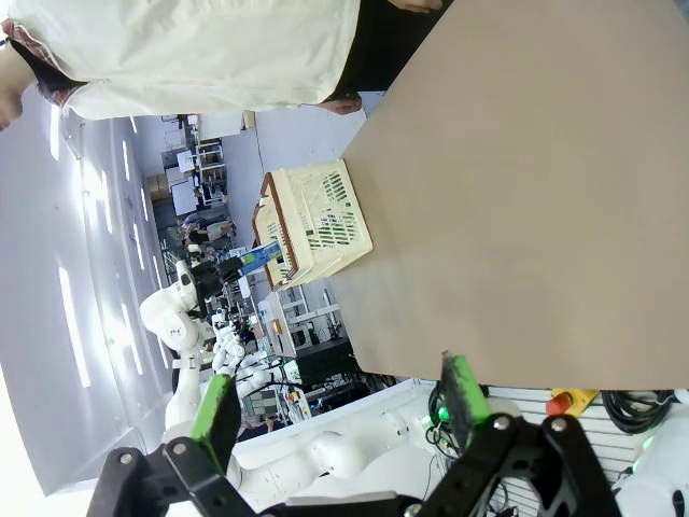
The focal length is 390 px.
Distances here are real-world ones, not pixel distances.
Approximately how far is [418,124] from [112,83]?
1.884ft

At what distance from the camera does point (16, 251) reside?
2.084 metres

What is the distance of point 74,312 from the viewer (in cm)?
296.0

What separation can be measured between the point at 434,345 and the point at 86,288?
3865 mm

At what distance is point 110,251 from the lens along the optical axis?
4.425 metres

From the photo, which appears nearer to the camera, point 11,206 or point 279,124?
point 11,206

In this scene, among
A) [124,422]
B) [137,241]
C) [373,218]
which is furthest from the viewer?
[137,241]

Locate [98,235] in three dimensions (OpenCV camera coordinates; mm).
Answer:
(-2995, -371, 4079)

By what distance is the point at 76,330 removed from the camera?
289.4 centimetres

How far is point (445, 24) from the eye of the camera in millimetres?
521

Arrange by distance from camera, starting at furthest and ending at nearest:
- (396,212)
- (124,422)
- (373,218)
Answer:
1. (124,422)
2. (373,218)
3. (396,212)

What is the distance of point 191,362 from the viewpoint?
0.990 meters

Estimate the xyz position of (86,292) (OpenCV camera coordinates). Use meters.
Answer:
(-2.654, 0.272, 3.394)

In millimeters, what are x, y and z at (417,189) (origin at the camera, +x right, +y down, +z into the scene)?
(138, -147, 730)

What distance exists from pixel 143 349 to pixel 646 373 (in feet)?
18.037

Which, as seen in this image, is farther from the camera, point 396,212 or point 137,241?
point 137,241

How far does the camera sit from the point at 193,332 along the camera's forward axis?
37.37 inches

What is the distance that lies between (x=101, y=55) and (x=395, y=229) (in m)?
0.683

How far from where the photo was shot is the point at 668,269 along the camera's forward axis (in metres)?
0.323

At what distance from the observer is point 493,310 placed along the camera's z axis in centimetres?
61.9

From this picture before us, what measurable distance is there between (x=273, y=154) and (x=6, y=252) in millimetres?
3161

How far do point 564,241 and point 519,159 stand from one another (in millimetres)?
128

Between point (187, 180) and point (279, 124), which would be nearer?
point (279, 124)
